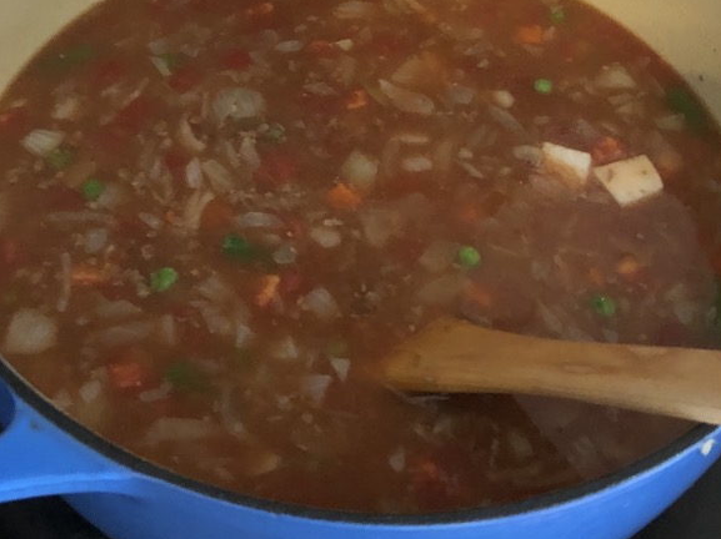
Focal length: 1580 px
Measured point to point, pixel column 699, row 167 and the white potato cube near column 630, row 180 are 0.028 m apart.
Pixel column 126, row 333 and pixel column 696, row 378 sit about 0.164 m from each other.
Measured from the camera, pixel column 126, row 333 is 0.450 m away.
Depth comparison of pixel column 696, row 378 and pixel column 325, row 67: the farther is pixel column 325, row 67.
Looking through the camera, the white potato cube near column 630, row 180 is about 0.498 m away.
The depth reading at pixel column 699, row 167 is 0.511 m.
